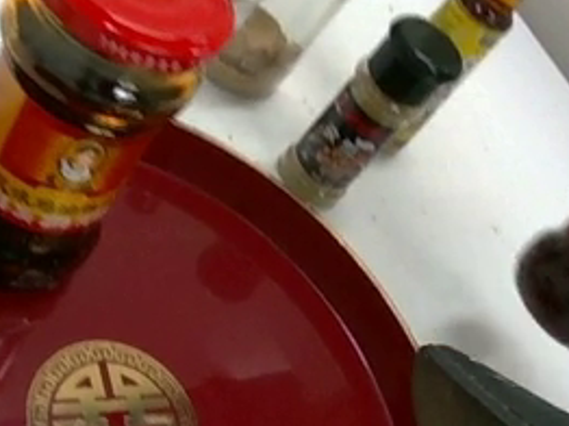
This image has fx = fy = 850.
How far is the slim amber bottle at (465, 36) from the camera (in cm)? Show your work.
Actual size ≈ 3.5 cm
Opposite edges: (436, 10), (485, 53)
Size in the image = √((485 − 436)² + (53 − 10)²) = 65 px
Depth = focal length × actual size ÷ size in the image = 850 × 3.5 ÷ 65 = 45.8 cm
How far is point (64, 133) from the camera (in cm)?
26.3
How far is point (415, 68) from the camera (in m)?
0.39
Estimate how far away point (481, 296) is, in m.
0.49
